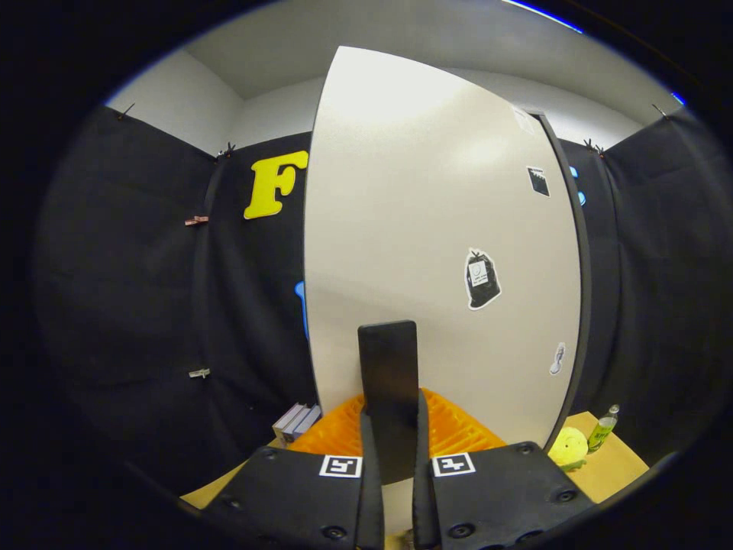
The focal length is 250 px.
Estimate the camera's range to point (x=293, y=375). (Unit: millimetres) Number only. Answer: 788
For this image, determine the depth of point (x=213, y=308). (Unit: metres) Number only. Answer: 0.819
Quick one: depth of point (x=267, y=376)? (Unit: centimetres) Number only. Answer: 80.4
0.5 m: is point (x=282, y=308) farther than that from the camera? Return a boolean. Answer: true
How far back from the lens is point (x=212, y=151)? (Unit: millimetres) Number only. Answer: 933
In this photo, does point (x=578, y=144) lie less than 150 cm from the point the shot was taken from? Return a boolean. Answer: true
